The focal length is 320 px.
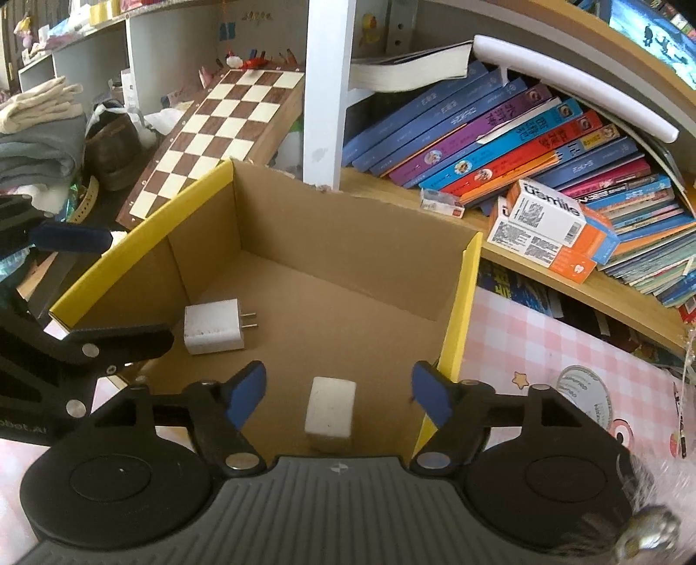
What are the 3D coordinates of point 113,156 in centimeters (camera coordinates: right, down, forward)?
(-29.0, -17.3, 32.0)

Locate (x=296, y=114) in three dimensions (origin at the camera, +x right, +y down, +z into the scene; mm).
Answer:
(-54, -227, 375)

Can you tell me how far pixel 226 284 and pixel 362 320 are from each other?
145mm

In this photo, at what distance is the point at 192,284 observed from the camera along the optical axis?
29.6cm

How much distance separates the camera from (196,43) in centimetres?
48.4

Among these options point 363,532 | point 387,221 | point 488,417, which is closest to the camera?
point 363,532

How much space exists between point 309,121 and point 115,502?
344mm

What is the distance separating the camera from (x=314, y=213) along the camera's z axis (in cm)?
28.5

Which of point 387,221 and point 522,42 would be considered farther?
point 522,42

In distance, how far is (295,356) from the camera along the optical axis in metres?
0.282

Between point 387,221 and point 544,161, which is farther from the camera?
point 544,161

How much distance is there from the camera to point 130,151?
1.093 ft

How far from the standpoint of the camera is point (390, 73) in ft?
0.907

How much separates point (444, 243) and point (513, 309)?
161 millimetres

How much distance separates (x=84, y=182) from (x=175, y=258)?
0.824 ft

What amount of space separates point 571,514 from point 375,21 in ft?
1.779

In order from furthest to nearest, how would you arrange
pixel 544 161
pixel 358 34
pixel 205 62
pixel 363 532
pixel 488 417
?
pixel 205 62 → pixel 358 34 → pixel 544 161 → pixel 488 417 → pixel 363 532

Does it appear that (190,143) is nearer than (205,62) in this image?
Yes

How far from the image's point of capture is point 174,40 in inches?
17.03

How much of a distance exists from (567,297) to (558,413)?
0.520 metres

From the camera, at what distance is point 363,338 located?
0.301 meters

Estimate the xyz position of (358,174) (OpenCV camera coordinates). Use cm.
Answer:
(2.8, -15.7, 42.3)

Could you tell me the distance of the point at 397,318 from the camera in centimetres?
31.7
